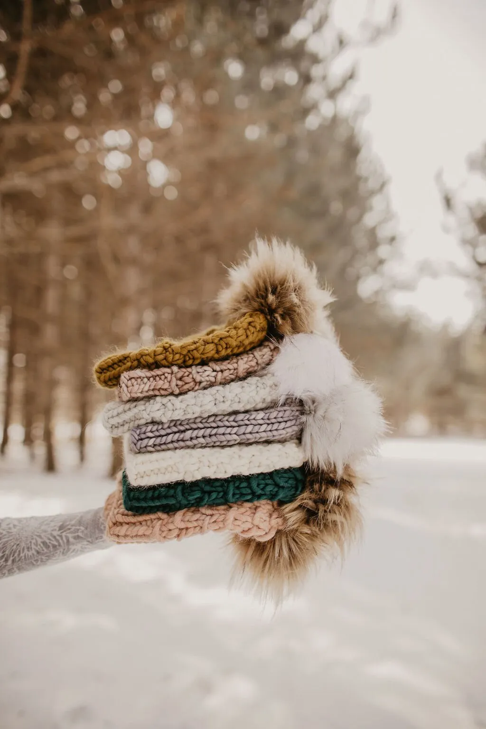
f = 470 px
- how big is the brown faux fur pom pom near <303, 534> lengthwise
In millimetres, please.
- Roughly 156 mm
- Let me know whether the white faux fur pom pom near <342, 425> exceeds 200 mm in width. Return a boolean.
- False
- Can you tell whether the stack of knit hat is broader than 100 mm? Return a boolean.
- True
